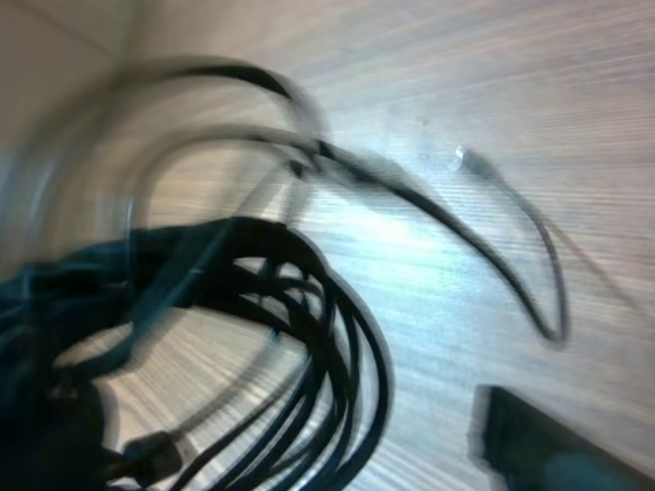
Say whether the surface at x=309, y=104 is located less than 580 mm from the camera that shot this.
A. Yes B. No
A
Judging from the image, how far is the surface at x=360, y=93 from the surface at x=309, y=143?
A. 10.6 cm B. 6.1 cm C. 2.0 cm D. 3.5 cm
B
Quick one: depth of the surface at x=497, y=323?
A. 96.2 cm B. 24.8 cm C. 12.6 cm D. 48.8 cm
B
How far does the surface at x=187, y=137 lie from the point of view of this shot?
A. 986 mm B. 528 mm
B
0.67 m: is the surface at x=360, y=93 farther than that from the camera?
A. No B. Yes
A
